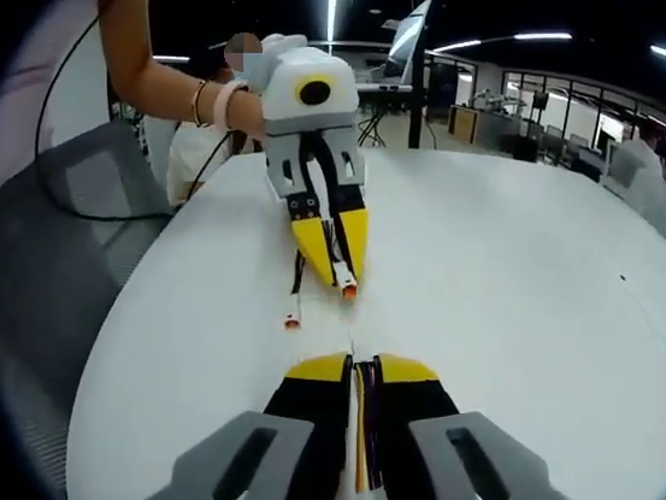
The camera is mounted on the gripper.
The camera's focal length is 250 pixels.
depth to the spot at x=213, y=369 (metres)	0.14
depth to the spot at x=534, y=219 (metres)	0.28
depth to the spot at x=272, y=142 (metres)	0.19
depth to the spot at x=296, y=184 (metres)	0.18
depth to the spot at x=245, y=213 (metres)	0.30
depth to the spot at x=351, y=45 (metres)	4.29
